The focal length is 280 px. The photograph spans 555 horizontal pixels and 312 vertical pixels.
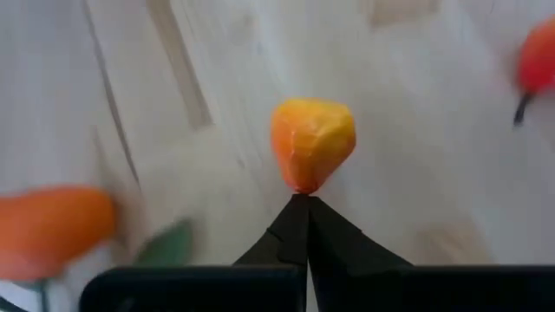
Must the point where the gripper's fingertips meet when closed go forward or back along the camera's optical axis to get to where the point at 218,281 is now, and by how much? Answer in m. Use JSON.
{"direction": "back", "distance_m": 0.074}

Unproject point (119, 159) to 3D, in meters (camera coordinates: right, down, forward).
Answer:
(-0.078, 0.000, 0.135)

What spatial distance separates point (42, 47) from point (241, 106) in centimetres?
11.7

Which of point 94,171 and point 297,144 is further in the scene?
point 94,171

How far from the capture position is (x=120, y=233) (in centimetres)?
12.8

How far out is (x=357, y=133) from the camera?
126 millimetres

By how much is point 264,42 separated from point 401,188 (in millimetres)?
94

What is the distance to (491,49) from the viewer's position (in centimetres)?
12.7

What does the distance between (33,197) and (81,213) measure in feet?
0.06

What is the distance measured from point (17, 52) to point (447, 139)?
223 mm

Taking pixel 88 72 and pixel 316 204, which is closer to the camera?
pixel 316 204

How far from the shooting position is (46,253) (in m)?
0.09

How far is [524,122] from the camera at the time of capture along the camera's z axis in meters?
0.12

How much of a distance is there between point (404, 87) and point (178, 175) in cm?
11.2

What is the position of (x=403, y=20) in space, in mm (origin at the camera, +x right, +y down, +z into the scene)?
(59, -66, 133)

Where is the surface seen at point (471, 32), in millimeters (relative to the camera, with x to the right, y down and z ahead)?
(89, -59, 129)

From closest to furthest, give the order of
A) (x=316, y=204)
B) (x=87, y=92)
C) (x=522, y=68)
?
(x=316, y=204), (x=522, y=68), (x=87, y=92)

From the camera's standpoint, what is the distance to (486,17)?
0.13 meters

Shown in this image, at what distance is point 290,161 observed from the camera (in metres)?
0.10

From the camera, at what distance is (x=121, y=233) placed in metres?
0.13

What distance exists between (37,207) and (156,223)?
4.3cm

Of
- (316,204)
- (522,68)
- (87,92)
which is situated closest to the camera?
(316,204)

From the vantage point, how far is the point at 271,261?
0.06m

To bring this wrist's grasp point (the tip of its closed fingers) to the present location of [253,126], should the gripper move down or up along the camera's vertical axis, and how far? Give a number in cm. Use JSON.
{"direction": "up", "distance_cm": 3.4}

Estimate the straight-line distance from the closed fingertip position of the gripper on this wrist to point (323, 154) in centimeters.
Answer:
2.4

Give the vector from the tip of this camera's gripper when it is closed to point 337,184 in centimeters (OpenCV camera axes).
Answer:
(1.5, -0.8, 1.3)

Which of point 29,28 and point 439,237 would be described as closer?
point 439,237
